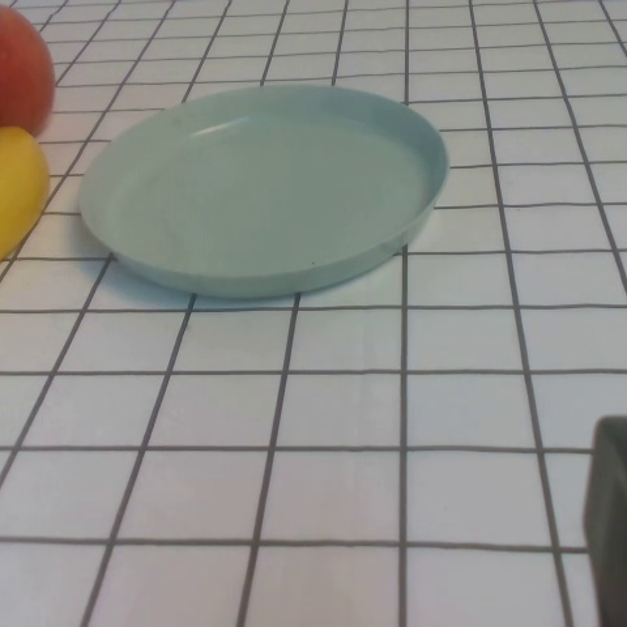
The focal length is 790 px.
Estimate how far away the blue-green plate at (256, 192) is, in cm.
39.2
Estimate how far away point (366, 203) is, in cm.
40.3
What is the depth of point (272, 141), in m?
0.458
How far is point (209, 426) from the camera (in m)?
0.299
